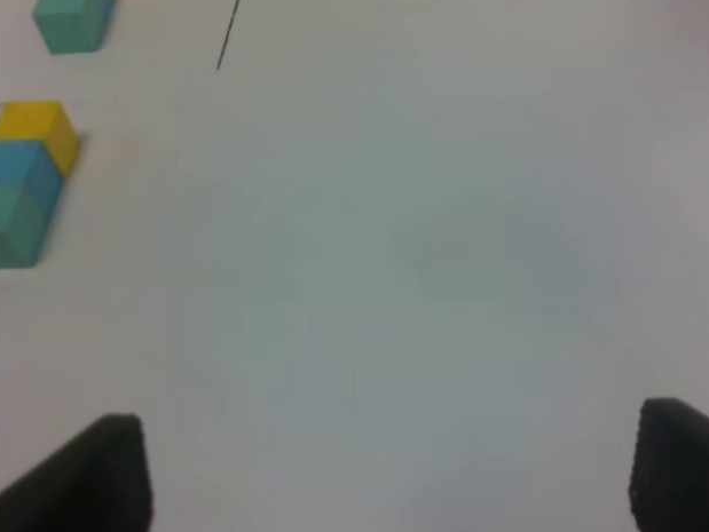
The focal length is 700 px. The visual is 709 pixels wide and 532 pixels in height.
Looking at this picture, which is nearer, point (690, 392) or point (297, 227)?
point (690, 392)

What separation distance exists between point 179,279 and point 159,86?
0.661 feet

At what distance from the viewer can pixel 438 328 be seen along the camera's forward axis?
41.6cm

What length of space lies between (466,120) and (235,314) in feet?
0.776

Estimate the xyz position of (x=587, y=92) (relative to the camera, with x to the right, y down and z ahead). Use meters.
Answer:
(0.182, -0.136, 0.549)

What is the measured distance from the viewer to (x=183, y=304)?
0.432 meters

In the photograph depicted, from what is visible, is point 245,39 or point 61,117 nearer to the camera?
point 61,117

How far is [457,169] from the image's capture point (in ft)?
1.639

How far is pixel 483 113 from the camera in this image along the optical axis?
53.7 centimetres

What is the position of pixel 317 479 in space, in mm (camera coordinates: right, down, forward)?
(-19, 111, 361)

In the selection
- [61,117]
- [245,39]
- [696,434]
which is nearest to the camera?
[696,434]

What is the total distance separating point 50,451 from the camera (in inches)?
14.73

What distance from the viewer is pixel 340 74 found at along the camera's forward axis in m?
0.571

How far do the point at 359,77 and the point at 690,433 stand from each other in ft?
1.648

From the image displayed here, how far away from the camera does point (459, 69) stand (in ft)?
1.876

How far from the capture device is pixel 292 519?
348 millimetres

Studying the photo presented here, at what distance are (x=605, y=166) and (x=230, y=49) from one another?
1.048 ft

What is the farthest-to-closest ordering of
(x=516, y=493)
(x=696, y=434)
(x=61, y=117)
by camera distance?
(x=61, y=117)
(x=516, y=493)
(x=696, y=434)

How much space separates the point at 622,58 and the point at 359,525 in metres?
0.433

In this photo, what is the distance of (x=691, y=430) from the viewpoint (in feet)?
0.334

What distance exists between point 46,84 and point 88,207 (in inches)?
5.98

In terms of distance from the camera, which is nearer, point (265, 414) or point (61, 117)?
point (265, 414)

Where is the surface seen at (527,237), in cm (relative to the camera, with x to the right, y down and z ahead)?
(11.4, -1.9, 45.8)
